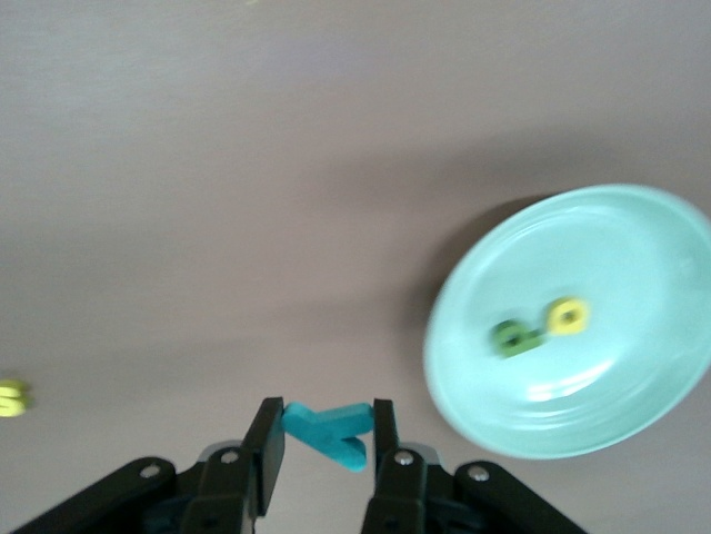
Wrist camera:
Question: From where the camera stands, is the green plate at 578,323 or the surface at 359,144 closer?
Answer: The closer one is the surface at 359,144.

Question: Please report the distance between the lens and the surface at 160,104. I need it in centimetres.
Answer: I'd estimate 23.6 cm.

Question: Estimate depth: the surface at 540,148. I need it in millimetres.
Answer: It's about 260 mm away.

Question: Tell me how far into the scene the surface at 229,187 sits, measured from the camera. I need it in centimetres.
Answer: The depth is 25.5 cm.

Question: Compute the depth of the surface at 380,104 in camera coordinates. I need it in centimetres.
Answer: It's about 24.5 cm away.

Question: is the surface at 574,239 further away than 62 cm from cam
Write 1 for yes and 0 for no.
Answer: 0

